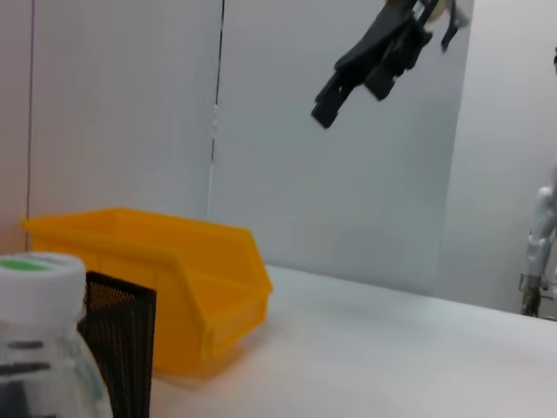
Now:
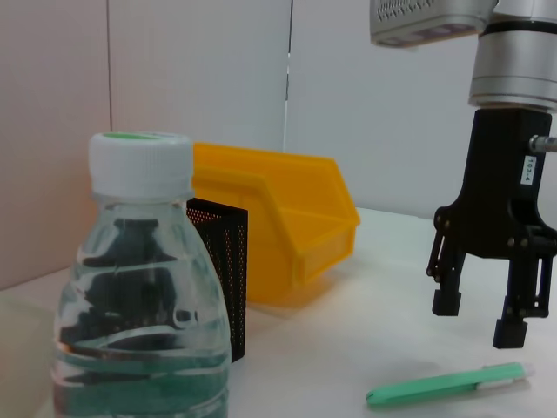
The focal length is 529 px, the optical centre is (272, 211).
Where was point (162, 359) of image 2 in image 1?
out of view
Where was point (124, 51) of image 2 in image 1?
[46, 118]
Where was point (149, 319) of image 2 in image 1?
out of view
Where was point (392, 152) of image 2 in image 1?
[310, 216]
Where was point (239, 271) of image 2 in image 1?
[145, 350]
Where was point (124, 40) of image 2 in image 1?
[48, 107]
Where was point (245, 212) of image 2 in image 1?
[154, 292]
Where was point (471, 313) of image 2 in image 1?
[370, 382]
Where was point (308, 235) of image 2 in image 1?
[223, 302]
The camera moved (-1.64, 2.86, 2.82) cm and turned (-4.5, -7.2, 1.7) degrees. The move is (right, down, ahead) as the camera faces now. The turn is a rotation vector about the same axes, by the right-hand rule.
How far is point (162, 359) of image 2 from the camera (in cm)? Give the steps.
Same point in image 1: out of view, so can't triangulate
Estimated depth ~ 16.1 cm
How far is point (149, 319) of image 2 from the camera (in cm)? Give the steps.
Same point in image 1: out of view, so can't triangulate
Estimated depth ~ 16.1 cm
